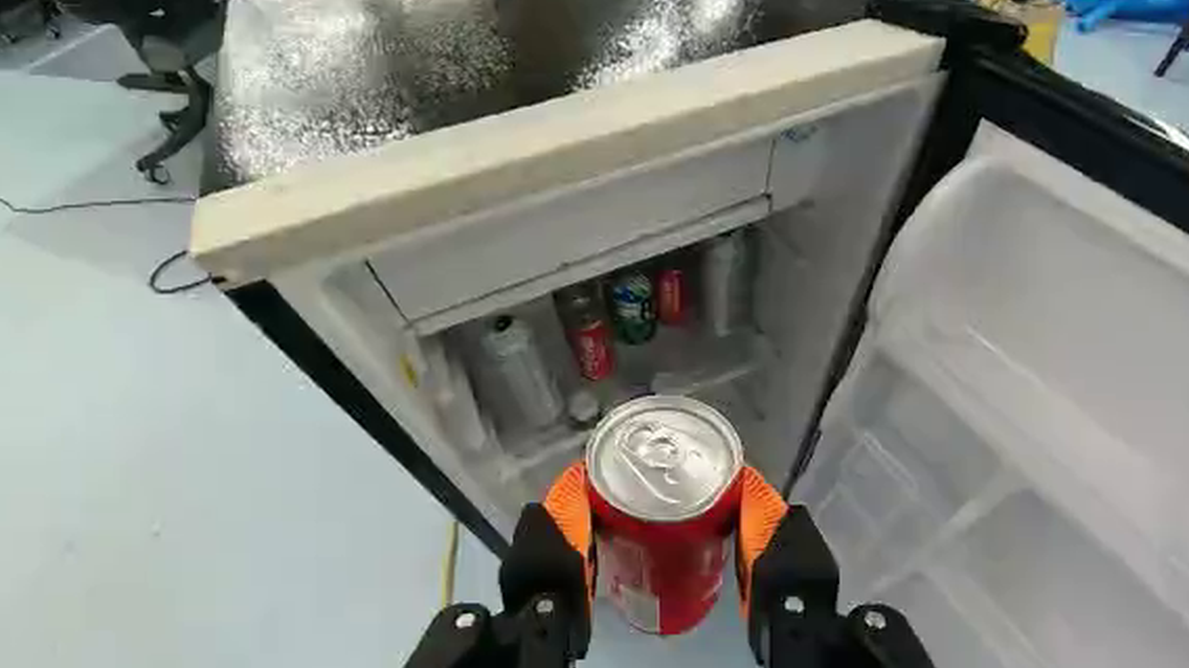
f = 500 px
farther object (the green can at (x=631, y=298) | the fridge at (x=1020, y=350)): The green can.
the silver lid at (x=662, y=455) - width: 52 millimetres.
the silver lid at (x=662, y=455) depth estimate: 169 millimetres.
